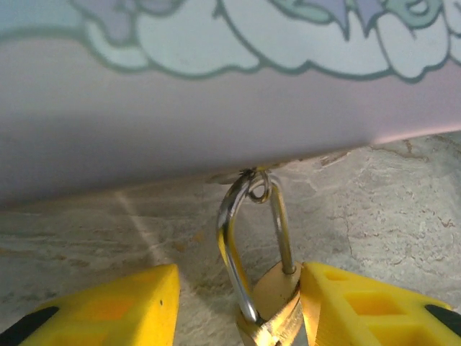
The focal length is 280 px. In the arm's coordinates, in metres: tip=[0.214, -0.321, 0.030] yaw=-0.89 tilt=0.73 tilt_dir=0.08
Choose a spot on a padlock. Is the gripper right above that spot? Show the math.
Padlock: at (268, 298)
Spot straight below the gripper: (237, 279)
Gap right in the image ≈ 0.010 m
Gap up in the image ≈ -0.007 m
Image right, in the arm's axes = (cos(yaw), sin(yaw)) = (cos(-0.89), sin(-0.89)) = (0.629, -0.777)
Image up, in the arm's axes = (-sin(yaw), cos(yaw)) = (0.777, 0.629)
Move = gap right * image right + gap up * image up = 0.010 * (0.629, -0.777) + (-0.007) * (0.777, 0.629) = (0.001, -0.012) m
Target = tip + move = (0.214, -0.321) + (0.001, -0.012) = (0.215, -0.333) m
Length of the move = sqrt(0.001^2 + (-0.012)^2) = 0.012 m
Lined up (within 0.02 m)? 0.012 < 0.02, so yes
